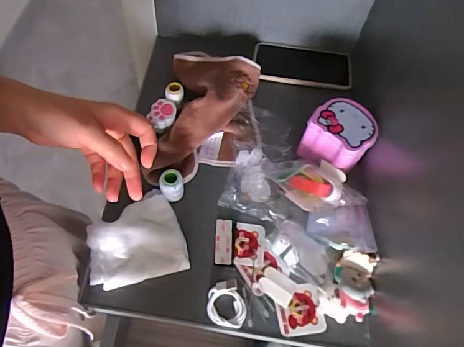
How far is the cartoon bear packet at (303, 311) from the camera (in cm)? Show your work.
Edges: (299, 286), (312, 335)
True size ≈ 6.4 cm
Size in pixels = √((312 - 299)² + (335 - 286)²) = 51 px
Focal length ≈ 390 px
Depth = focal length · true size / size in pixels = 390 · 6.4 / 51 = 48.9 cm
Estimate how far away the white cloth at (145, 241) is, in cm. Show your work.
Edges: (89, 274), (187, 246)
True size ≈ 13.5 cm
Size in pixels = √((187 - 89)² + (274 - 246)²) = 102 px
Depth = focal length · true size / size in pixels = 390 · 13.5 / 102 = 51.6 cm
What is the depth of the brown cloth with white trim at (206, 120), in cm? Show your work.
Edges: (217, 57), (184, 182)
True size ≈ 20.5 cm
Size in pixels = √((217 - 184)² + (182 - 57)²) = 129 px
Depth = focal length · true size / size in pixels = 390 · 20.5 / 129 = 62.0 cm
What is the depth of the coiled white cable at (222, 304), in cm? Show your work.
Edges: (232, 279), (232, 329)
True size ≈ 6.1 cm
Size in pixels = 329 - 279 = 50 px
Depth = focal length · true size / size in pixels = 390 · 6.1 / 50 = 47.6 cm
